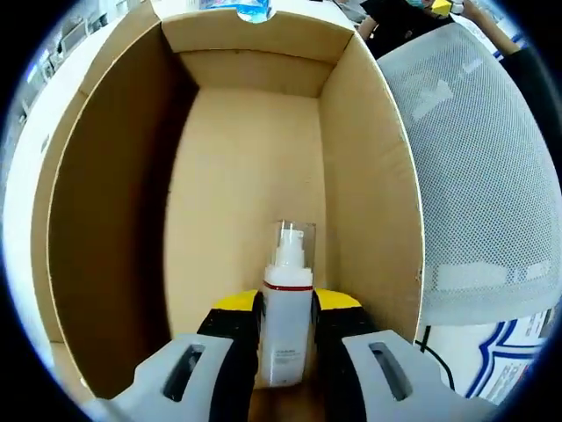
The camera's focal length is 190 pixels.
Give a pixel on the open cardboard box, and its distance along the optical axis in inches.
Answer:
column 255, row 177, 5.4 in
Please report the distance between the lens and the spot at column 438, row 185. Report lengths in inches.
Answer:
7.1 in.
